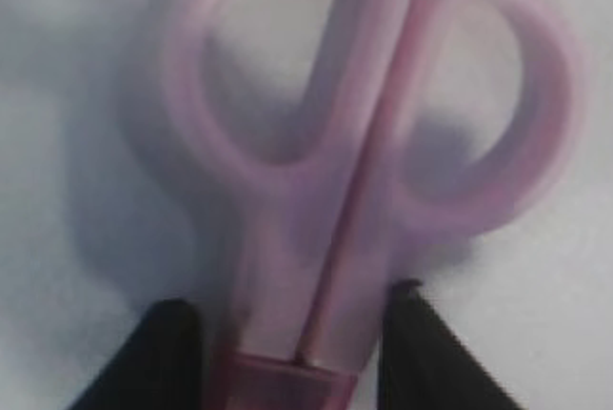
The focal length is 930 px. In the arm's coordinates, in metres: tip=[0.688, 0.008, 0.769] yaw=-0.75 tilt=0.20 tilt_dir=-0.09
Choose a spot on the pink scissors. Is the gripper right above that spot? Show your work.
Pink scissors: pixel (336, 220)
Spot straight below the gripper: (289, 369)
Gap right in the picture ≈ 0.006 m
Gap up in the picture ≈ 0.020 m
Picture right, in the arm's axes = (cos(yaw), sin(yaw)) = (cos(-0.75), sin(-0.75)) = (0.732, -0.682)
Picture up, in the arm's axes = (-sin(yaw), cos(yaw)) = (0.682, 0.732)
Move = gap right * picture right + gap up * picture up = 0.006 * (0.732, -0.682) + 0.020 * (0.682, 0.732) = (0.018, 0.011) m
Goal = tip + move = (0.688, 0.008) + (0.018, 0.011) = (0.706, 0.019) m
Length of the move = sqrt(0.018^2 + 0.011^2) = 0.021 m
Lined up (within 0.02 m)? 0.021 >= 0.02, so no
